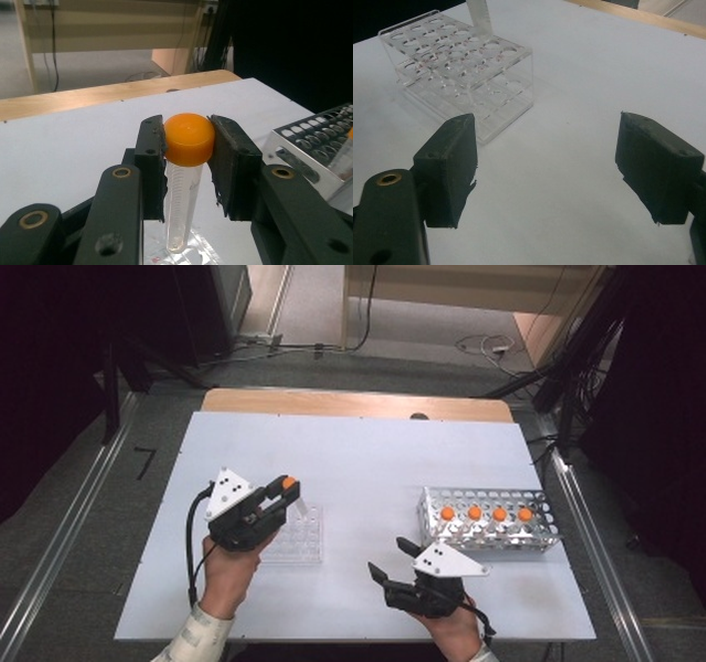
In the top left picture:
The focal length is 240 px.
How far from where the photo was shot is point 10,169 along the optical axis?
28.9cm

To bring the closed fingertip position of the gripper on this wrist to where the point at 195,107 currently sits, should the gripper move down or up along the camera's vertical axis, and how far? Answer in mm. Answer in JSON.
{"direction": "up", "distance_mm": 53}

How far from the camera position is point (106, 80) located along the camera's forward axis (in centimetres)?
192.8

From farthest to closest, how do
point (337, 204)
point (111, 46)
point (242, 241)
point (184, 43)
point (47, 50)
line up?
point (184, 43), point (111, 46), point (47, 50), point (337, 204), point (242, 241)

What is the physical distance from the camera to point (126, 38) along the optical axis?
1.574 m

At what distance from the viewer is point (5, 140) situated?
325mm

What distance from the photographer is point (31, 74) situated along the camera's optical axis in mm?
1455

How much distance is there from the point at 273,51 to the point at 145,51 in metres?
1.607

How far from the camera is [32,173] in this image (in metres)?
0.292

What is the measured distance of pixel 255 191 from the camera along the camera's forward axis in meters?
0.078

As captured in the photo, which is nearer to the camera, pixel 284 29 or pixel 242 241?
pixel 242 241

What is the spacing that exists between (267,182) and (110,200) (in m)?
0.043

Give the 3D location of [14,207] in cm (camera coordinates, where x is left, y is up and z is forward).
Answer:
(17.9, -8.4, 25.2)

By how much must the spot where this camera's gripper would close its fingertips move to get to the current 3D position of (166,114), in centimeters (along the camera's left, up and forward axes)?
(2.4, 3.6, 34.2)

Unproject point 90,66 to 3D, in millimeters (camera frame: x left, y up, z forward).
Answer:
(765, 579, 2063)

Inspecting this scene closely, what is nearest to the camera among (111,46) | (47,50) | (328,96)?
(328,96)

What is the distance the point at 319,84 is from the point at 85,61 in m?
1.848

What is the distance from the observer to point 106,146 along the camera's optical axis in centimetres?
35.7

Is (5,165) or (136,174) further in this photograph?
(5,165)

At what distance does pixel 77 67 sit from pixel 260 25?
1468 millimetres

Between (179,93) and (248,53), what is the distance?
3.627 ft

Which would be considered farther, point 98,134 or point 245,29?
point 245,29

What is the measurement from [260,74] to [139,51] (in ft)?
5.112

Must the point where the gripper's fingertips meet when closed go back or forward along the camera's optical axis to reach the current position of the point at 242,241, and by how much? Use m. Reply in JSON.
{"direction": "forward", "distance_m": 0.168}

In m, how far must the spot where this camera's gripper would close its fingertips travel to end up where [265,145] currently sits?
0.273

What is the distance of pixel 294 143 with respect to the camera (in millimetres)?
325

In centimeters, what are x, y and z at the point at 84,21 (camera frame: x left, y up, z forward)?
(54.7, 65.8, 138.2)
